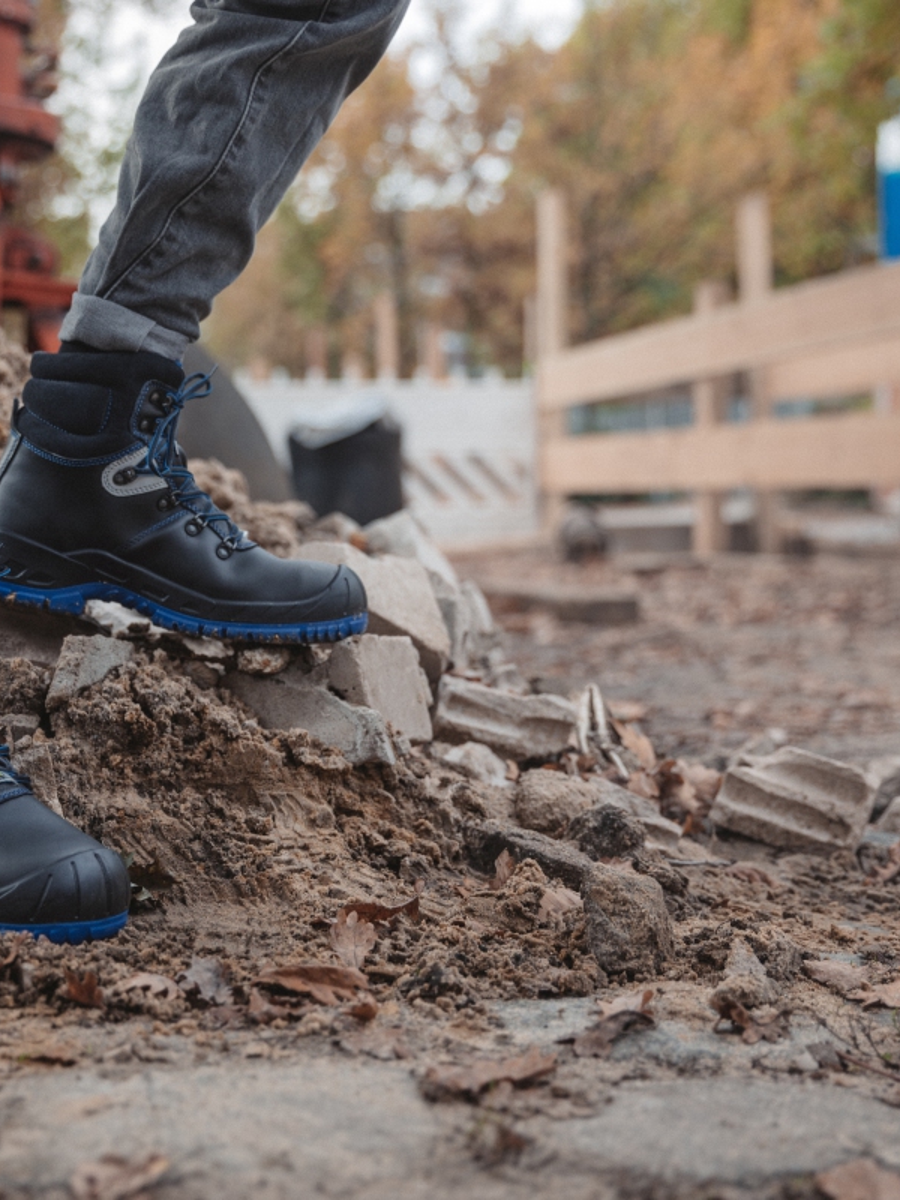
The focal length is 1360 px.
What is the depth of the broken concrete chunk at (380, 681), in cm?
237.3
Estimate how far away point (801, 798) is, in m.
2.582
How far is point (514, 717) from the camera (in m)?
2.617
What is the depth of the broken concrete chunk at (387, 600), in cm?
264.3
